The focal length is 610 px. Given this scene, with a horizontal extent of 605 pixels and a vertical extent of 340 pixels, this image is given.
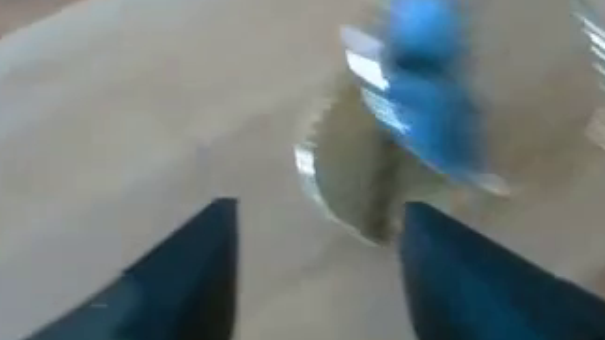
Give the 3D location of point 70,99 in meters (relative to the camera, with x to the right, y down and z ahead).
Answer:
(-0.102, -0.031, 0.259)

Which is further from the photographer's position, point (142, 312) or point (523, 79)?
point (523, 79)

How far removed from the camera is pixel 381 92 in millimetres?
155

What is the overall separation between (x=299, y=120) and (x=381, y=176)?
0.145 feet

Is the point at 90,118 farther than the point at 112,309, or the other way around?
the point at 90,118

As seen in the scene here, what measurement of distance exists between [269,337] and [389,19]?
143 millimetres

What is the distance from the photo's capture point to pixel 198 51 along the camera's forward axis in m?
0.28

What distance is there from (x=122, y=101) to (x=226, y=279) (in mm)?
194

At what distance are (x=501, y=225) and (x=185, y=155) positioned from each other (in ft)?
0.47

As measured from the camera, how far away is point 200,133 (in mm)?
264

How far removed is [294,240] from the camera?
258 millimetres

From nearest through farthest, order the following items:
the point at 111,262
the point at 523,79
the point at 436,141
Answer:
the point at 436,141 → the point at 111,262 → the point at 523,79

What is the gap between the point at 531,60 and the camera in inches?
11.85

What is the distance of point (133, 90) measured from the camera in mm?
265

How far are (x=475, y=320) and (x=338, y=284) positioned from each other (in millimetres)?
180

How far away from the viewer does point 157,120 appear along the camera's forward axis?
0.26 metres

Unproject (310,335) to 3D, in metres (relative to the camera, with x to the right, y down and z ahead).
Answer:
(0.003, 0.066, 0.249)

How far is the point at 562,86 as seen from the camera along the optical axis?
11.81 inches

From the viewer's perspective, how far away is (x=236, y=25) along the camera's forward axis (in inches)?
11.07

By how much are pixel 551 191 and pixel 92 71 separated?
216 mm

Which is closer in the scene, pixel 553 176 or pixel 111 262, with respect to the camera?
pixel 111 262

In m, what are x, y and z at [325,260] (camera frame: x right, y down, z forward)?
(0.009, 0.038, 0.258)

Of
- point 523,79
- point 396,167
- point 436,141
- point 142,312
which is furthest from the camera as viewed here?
point 523,79
